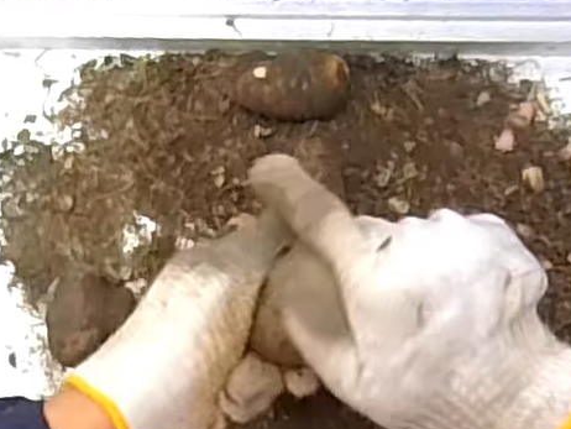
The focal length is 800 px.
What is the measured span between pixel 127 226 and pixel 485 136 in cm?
22.4

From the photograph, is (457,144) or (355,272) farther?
(457,144)

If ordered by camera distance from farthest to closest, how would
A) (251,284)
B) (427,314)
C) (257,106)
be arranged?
(257,106)
(251,284)
(427,314)

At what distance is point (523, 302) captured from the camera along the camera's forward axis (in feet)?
1.058

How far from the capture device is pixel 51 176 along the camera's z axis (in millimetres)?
488

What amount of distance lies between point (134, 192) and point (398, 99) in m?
0.172

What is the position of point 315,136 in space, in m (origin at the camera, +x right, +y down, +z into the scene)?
(0.017, -0.046, 0.471)

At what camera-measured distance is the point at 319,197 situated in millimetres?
329

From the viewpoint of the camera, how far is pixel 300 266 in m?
0.313

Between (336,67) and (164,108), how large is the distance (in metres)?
0.109

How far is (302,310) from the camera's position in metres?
0.313

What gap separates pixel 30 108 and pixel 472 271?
306 millimetres

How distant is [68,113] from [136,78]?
4.9 centimetres

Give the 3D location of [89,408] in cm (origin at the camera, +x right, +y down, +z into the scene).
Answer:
(-7.7, 7.6, 31.0)

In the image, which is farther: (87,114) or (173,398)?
(87,114)

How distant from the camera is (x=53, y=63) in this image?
1.638 feet

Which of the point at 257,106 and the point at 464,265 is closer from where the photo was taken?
the point at 464,265

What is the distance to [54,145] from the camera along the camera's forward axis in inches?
19.35

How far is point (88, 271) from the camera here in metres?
0.452

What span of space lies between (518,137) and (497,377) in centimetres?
21.6

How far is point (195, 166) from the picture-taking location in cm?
48.6

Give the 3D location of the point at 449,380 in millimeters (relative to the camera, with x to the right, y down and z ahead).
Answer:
(62, 63, 315)

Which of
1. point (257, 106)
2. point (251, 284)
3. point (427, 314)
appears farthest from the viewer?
point (257, 106)
